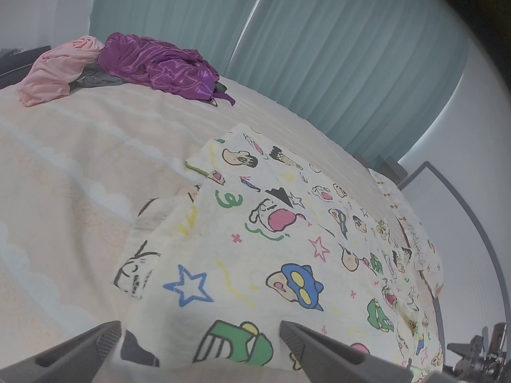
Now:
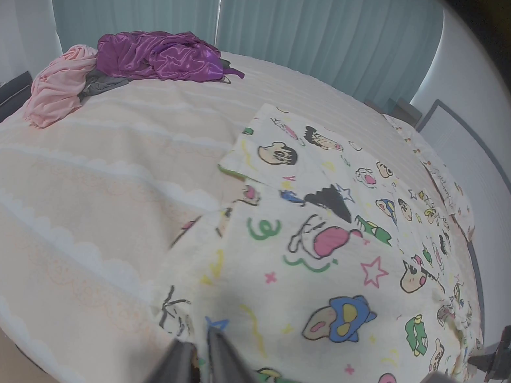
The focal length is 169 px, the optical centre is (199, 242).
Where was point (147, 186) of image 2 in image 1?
[72, 181]
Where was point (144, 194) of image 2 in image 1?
[65, 188]
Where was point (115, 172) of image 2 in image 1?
[54, 163]
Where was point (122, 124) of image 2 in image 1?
[89, 120]
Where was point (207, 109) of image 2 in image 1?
[175, 123]
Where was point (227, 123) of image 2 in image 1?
[187, 139]
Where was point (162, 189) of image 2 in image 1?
[84, 187]
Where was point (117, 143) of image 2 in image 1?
[73, 136]
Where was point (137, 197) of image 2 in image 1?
[58, 189]
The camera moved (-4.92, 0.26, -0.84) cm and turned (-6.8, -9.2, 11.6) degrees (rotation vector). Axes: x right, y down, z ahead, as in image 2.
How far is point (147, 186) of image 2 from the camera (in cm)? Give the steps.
Match in image 1: (72, 181)
Lens distortion: too large to triangulate
Depth ≈ 12.8 cm
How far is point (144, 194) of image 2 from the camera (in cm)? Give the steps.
Match in image 1: (65, 188)
Lens distortion: too large to triangulate
Depth ≈ 12.4 cm
